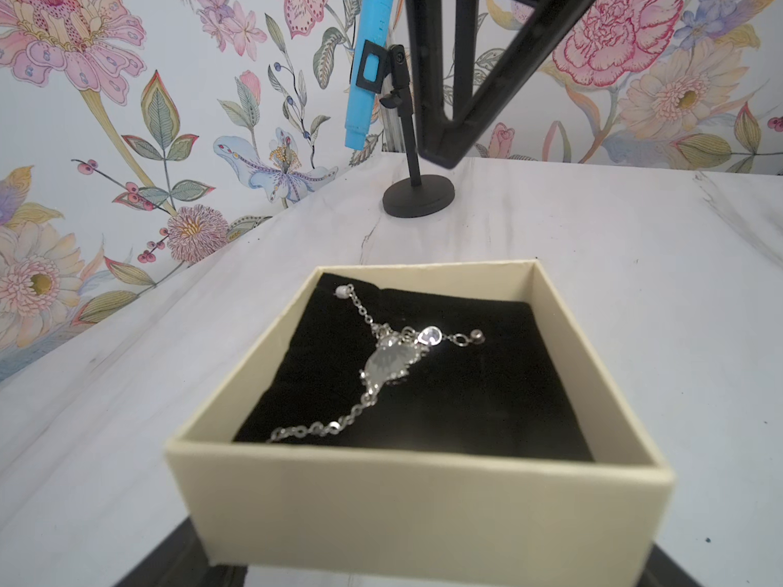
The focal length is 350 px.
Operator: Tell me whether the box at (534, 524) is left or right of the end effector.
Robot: Right.
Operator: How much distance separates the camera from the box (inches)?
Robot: 2.0 inches.
